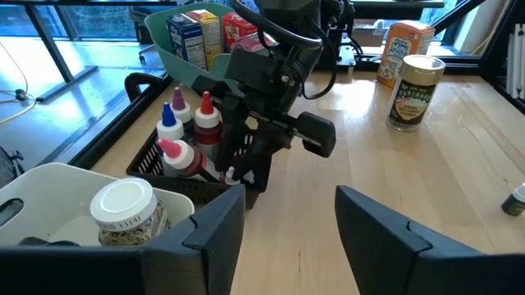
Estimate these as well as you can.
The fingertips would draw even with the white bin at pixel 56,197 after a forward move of 160 mm.
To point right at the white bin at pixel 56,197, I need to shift 243 mm left and 94 mm down.
